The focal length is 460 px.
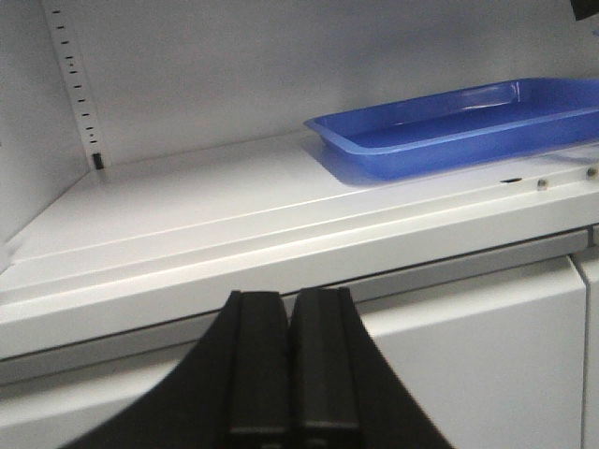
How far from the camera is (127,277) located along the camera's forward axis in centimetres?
30.5

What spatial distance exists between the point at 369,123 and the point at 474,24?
0.280 meters

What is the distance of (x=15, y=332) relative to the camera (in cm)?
27.7

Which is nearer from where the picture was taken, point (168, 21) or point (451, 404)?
point (451, 404)

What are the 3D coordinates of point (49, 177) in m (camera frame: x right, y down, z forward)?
(-0.276, -0.030, 0.535)

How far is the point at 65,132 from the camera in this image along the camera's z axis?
0.612 meters

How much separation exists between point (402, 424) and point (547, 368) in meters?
0.348

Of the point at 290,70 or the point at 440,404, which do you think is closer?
the point at 440,404

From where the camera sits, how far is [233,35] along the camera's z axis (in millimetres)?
675

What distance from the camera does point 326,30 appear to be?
69.5 cm

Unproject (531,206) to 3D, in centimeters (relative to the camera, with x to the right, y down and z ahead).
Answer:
(16.5, 0.2, 31.8)

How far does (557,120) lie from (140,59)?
53.1 centimetres

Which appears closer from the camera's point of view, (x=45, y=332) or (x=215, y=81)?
(x=45, y=332)

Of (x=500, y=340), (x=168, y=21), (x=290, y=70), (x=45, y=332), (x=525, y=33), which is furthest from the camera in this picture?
(x=525, y=33)

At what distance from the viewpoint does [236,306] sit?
0.104m

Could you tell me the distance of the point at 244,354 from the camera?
87 mm

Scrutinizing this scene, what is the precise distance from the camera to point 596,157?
0.369 metres

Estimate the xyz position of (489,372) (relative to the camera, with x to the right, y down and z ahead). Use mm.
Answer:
(149, 126, 346)

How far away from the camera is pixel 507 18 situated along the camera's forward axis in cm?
73.7

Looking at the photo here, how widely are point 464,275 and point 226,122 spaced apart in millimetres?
473

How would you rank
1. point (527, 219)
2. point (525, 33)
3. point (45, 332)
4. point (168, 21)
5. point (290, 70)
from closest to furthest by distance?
1. point (45, 332)
2. point (527, 219)
3. point (168, 21)
4. point (290, 70)
5. point (525, 33)

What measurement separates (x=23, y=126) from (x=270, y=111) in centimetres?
34.0
